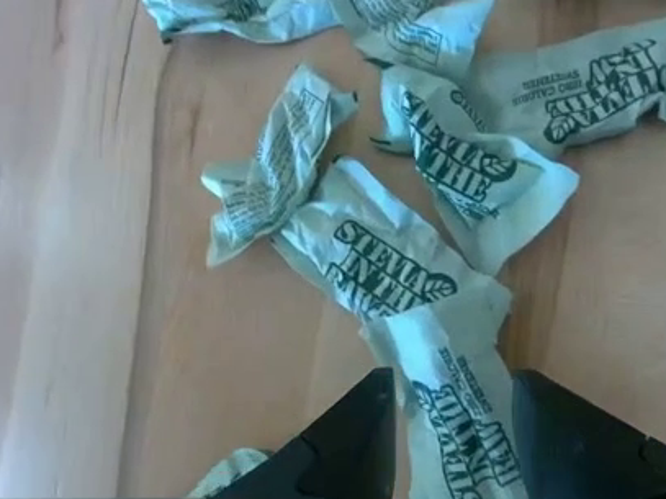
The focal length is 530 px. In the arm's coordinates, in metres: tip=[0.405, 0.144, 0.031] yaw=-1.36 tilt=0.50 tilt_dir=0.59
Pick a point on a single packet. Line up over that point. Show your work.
Single packet: at (452, 416)
Going straight down, the gripper lands at: (460, 389)
Gap right in the picture ≈ -0.002 m
Gap up in the picture ≈ -0.006 m
Picture right, in the arm's axes = (cos(yaw), sin(yaw)) = (cos(-1.36), sin(-1.36)) = (0.209, -0.978)
Picture up, in the arm's axes = (-sin(yaw), cos(yaw)) = (0.978, 0.209)
Move = gap right × picture right + gap up × picture up = -0.002 × (0.209, -0.978) + (-0.006) × (0.978, 0.209) = (-0.006, 0.001) m
Target = tip + move = (0.405, 0.144) + (-0.006, 0.001) = (0.399, 0.145) m
Distance to move = √((-0.006)² + 0.001²) = 0.006 m
Lined up before moving (within 0.02 m)? 0.006 < 0.02, so yes
